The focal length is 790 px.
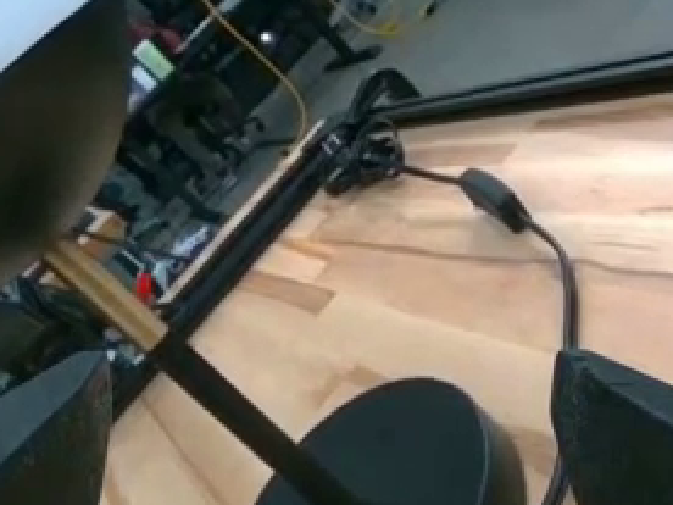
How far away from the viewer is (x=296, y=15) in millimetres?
4426

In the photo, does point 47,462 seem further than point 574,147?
No

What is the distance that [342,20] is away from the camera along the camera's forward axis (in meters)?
4.538

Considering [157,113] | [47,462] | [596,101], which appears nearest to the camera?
[47,462]

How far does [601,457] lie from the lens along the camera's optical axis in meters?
0.104

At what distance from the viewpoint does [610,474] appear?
10.1 centimetres

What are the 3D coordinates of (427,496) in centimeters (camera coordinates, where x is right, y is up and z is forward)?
(3.7, -10.1, 33.2)

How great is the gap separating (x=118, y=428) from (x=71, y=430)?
698 mm

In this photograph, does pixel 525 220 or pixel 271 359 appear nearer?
pixel 525 220

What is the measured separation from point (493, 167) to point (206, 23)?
12.643 feet

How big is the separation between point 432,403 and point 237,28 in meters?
4.128

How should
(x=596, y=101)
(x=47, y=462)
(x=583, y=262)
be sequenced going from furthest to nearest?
1. (x=596, y=101)
2. (x=583, y=262)
3. (x=47, y=462)

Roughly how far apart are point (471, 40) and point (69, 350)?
3463mm

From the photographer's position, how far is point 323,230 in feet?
2.396

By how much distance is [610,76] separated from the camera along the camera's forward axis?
1.674 ft

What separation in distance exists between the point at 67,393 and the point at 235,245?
2.424 feet

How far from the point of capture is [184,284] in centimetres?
82.9

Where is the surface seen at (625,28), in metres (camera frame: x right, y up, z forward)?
(0.976, 0.763, 2.788)

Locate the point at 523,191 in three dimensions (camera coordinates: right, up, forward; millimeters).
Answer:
(116, 38, 512)

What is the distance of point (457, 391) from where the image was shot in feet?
1.198

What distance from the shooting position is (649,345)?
0.341 metres

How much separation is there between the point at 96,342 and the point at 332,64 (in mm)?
4273

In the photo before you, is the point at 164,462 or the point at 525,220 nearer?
the point at 525,220
